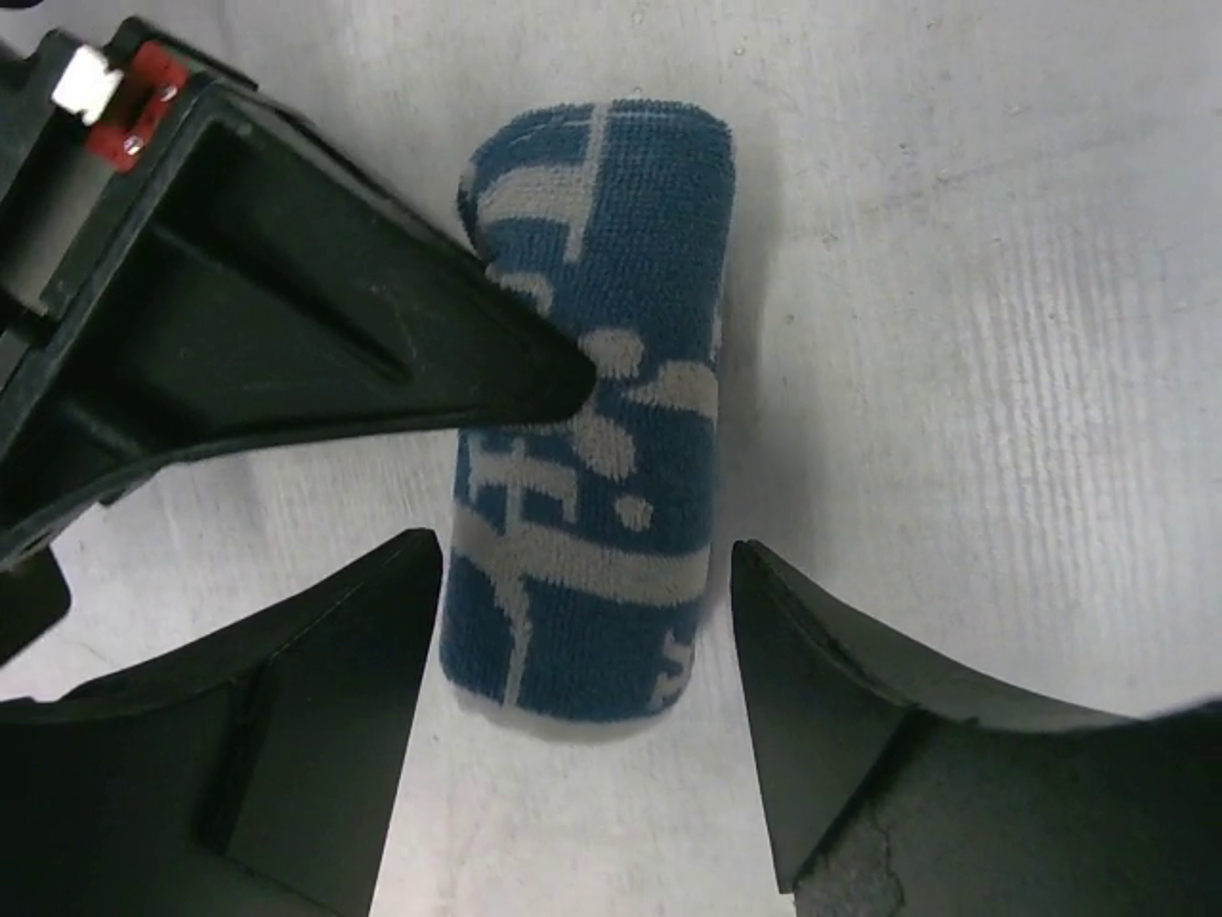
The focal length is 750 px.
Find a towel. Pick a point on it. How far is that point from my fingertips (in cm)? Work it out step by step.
Where the fingertips would meet: at (581, 553), depth: about 14.9 cm
Towel: at (592, 205), depth: about 13.4 cm
Forward = object depth - fingertip depth = 13.4 - 14.9 = -1.5 cm
Right of the fingertips: about 0.2 cm
Down from the fingertips: about -6.4 cm
Distance = sqrt(forward^2 + right^2 + down^2) = sqrt((-1.5)^2 + 0.2^2 + (-6.4)^2) = 6.6 cm
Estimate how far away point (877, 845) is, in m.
0.07
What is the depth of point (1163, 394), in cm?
16.1
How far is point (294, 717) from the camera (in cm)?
8.4
